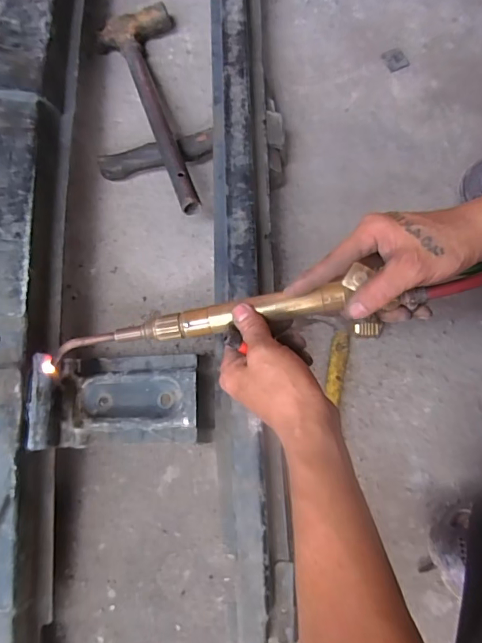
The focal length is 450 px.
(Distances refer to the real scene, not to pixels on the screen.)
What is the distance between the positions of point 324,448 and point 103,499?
1.104 ft

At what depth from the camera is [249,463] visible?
0.46 meters

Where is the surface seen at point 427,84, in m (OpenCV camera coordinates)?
(0.270, -0.345, 0.662)

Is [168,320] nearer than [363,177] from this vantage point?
Yes

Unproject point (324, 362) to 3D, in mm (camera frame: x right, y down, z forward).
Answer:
(102, 51, 563)

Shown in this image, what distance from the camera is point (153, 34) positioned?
671 millimetres

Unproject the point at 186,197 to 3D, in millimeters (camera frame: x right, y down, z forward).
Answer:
(-68, -153, 553)

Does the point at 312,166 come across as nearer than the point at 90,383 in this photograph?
No

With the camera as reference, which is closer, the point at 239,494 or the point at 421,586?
the point at 239,494

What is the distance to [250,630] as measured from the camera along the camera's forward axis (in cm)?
42.5

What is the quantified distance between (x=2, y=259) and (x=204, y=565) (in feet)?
1.34

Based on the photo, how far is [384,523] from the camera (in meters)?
0.53

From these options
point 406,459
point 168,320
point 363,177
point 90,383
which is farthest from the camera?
point 363,177

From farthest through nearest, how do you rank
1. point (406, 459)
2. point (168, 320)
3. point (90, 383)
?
1. point (406, 459)
2. point (90, 383)
3. point (168, 320)

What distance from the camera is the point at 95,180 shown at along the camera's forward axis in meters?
0.64

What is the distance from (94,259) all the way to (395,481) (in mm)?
471

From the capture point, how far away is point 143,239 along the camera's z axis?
0.61 m

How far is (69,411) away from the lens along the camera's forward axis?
1.560 ft

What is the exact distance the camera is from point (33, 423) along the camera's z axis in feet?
1.47

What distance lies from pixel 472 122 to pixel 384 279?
1.464 feet

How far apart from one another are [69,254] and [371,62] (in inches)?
20.58

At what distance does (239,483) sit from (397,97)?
57.5cm

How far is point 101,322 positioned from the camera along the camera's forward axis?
57.9 centimetres
